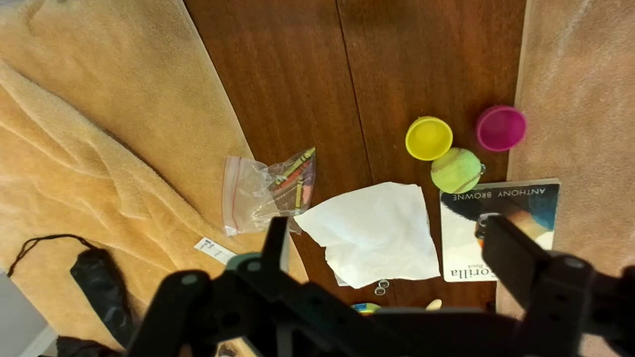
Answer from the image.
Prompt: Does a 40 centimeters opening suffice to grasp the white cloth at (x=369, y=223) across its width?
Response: yes

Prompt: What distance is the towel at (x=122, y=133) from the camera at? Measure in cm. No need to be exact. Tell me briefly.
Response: Somewhere near 55 centimeters.

